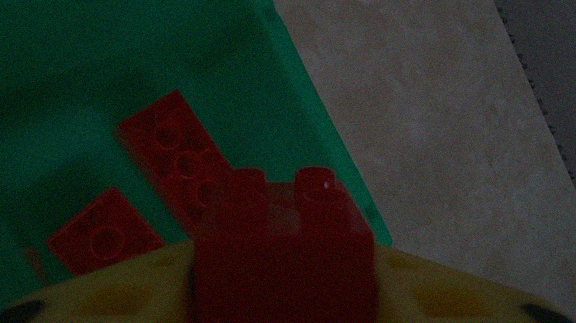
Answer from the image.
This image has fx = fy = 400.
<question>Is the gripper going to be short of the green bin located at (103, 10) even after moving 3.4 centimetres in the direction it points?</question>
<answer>Yes</answer>
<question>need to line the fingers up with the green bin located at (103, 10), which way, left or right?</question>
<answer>Left</answer>
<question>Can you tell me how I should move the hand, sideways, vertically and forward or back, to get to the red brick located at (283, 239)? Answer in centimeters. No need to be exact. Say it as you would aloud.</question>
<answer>Right by zero centimetres / up by two centimetres / back by two centimetres</answer>
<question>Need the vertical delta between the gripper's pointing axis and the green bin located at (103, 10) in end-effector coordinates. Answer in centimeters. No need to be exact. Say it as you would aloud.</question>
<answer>Up by four centimetres</answer>
